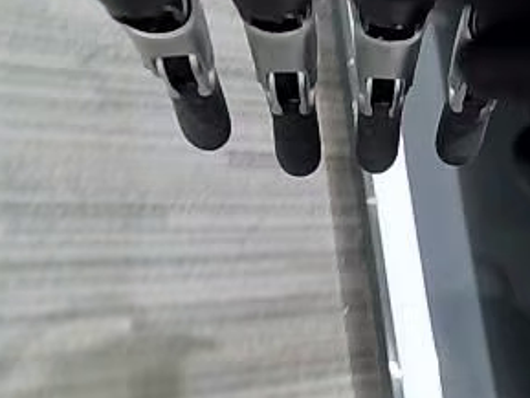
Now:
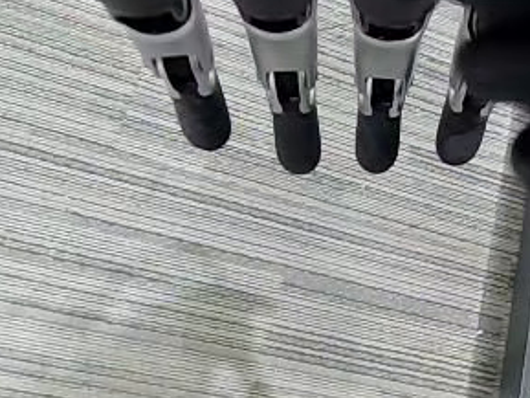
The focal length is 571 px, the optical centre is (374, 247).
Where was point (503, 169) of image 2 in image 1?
hidden
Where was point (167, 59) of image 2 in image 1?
on the gripper
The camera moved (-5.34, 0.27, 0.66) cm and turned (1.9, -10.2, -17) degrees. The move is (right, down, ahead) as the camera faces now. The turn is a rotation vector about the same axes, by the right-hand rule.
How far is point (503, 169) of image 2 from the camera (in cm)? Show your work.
Match in image 1: hidden, so can't triangulate
Depth ≈ 61.6 cm
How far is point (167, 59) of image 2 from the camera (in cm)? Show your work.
Match in image 1: it moves with the camera, so can't triangulate
Depth ≈ 13.5 cm
